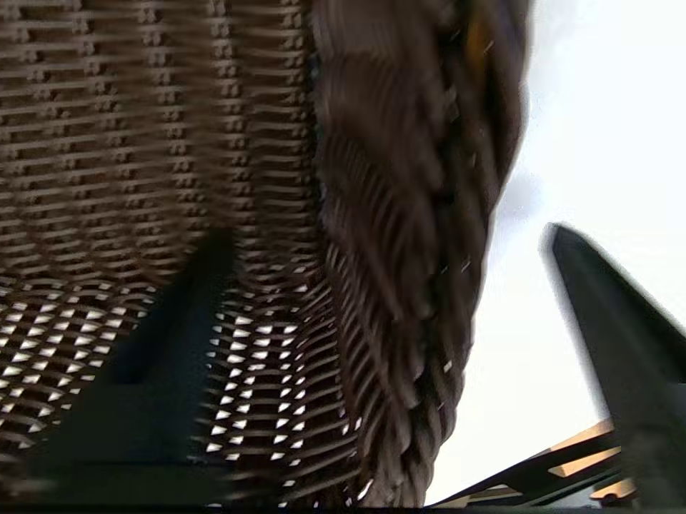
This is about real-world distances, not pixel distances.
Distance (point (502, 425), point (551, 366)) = 52 millimeters.
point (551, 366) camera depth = 261 millimeters.
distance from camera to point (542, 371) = 263 millimeters.
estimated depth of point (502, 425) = 284 millimeters.
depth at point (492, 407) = 278 millimeters.
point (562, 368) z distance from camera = 261 millimeters.
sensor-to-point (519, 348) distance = 257 millimeters.
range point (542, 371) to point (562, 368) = 11 millimeters.
